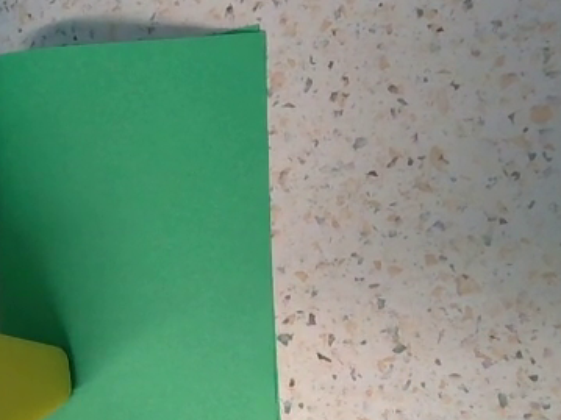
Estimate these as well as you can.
Depth reading at the spot at pixel (502, 39)? No need to be exact.
By my estimate, the spot at pixel (502, 39) is 13 cm from the camera.

How far off is the spot at pixel (346, 327) from whoever took this picture? No need to be exact.
The distance from the camera to the spot at pixel (346, 327) is 15 cm.

I'm wondering how far the spot at pixel (196, 206) is from the spot at pixel (286, 345). No need to be exact.
The segment joining the spot at pixel (286, 345) and the spot at pixel (196, 206) has a length of 5 cm.

Estimate the camera's range to the spot at pixel (286, 345). No need to be exact.
The z-distance from the camera to the spot at pixel (286, 345) is 16 cm.

The spot at pixel (502, 39) to the spot at pixel (278, 327), how far? No need to be exact.
Between the spot at pixel (502, 39) and the spot at pixel (278, 327), the distance is 9 cm.

How far back from the lens is the spot at pixel (196, 206)? No need to be exact.
The spot at pixel (196, 206) appears at a camera distance of 17 cm.

For this image, determine the depth of the spot at pixel (203, 344). No need to be exact.
Measured from the camera, the spot at pixel (203, 344) is 17 cm away.

Camera distance of the spot at pixel (278, 327)? No need to be exact.
From the viewpoint of this photo, the spot at pixel (278, 327) is 16 cm away.

